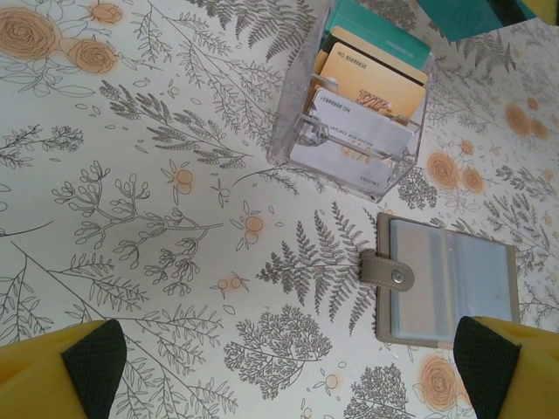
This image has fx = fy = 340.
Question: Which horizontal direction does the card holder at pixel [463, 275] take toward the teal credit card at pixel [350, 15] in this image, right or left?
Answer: left

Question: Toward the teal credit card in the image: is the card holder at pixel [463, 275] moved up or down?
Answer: up

